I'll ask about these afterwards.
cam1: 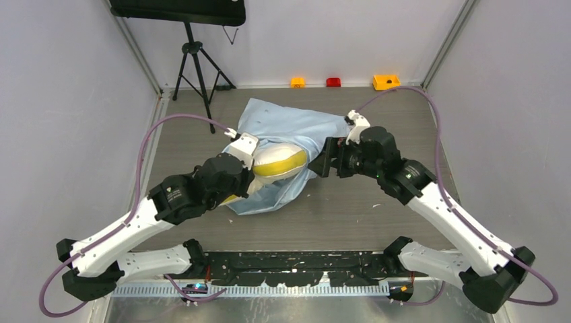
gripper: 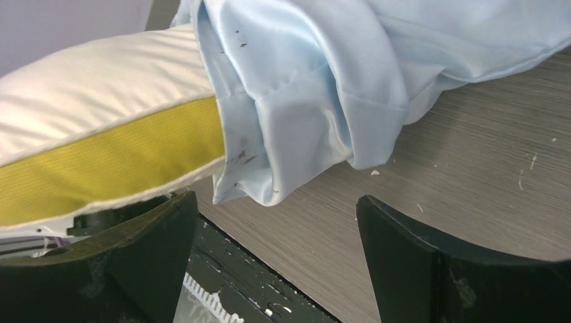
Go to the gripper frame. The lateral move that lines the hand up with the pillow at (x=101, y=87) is 0.080 m to the left.
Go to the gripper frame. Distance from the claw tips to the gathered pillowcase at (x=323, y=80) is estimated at 0.071 m.
